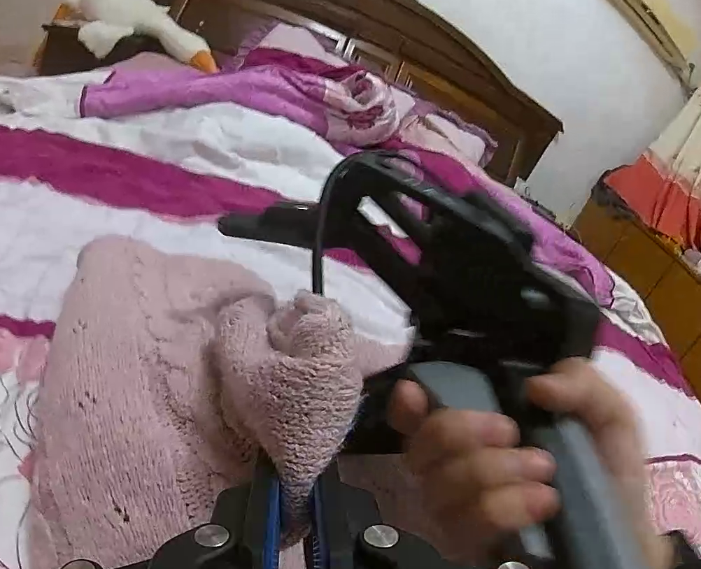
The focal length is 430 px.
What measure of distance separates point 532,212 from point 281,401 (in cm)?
85.3

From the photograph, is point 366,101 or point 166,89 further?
point 366,101

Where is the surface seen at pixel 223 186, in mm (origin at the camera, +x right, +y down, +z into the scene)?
(-153, -124, 508)

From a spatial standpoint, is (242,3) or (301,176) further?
(242,3)

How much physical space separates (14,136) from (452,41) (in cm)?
185.2

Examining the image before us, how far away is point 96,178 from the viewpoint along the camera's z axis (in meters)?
0.40

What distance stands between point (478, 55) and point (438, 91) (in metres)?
0.30

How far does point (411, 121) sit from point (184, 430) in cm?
151.3

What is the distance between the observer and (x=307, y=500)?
0.10m

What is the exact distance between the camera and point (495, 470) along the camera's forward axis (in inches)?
4.66

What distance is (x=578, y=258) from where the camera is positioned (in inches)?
32.06

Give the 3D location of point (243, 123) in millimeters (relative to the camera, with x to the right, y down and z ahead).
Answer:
(-152, -244, 596)

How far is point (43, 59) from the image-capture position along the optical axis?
1255 millimetres

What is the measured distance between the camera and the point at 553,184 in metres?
2.19

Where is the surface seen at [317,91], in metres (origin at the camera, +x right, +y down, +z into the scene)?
(-0.049, -0.340, 0.698)

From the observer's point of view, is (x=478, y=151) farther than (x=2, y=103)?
Yes

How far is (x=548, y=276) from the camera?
16.4 cm

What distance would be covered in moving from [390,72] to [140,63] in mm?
1032

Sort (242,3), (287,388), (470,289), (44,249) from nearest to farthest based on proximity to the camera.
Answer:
(287,388) < (470,289) < (44,249) < (242,3)

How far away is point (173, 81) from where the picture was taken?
0.60m

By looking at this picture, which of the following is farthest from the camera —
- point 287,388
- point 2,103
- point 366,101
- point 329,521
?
point 366,101

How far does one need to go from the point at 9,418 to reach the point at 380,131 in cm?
79.0

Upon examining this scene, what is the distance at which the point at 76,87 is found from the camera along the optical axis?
0.55m
